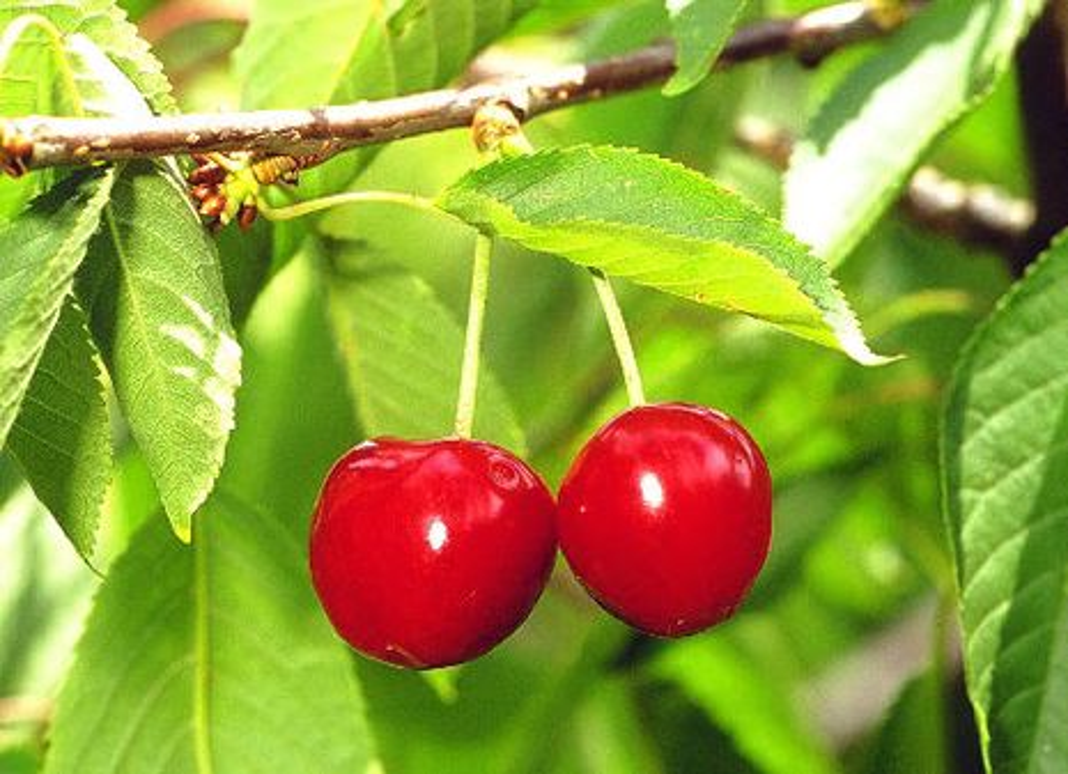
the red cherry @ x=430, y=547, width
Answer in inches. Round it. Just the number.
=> 1
